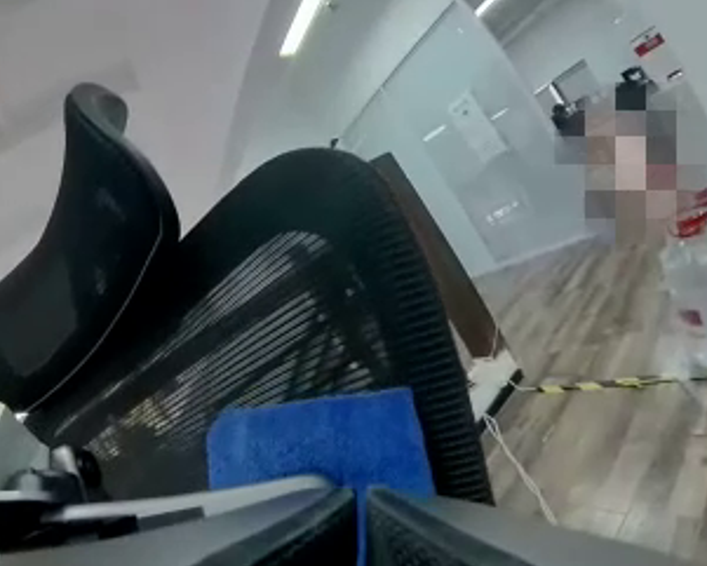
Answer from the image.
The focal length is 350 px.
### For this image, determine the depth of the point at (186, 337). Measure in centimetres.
The camera is 22.9cm from the point at (186, 337).

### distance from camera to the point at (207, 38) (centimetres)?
195.7cm from the camera.

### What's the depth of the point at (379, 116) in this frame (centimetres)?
It's 389.1cm away.

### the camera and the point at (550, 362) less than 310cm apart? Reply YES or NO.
YES

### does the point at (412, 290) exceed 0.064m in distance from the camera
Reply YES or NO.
YES

